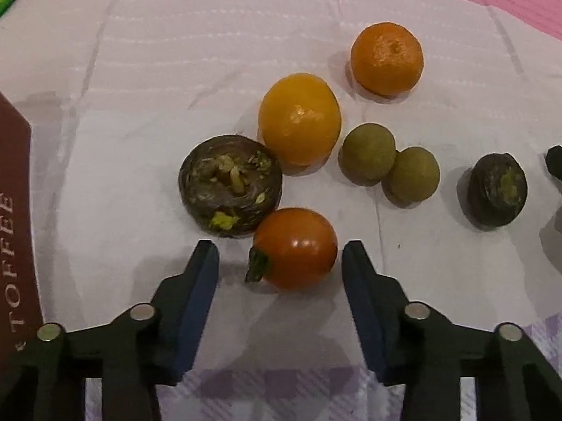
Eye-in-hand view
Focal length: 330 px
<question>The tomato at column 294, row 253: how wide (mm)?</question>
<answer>30 millimetres</answer>
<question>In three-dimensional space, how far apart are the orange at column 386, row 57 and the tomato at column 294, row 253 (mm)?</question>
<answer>101 millimetres</answer>
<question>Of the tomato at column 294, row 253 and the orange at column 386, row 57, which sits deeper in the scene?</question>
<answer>the orange</answer>
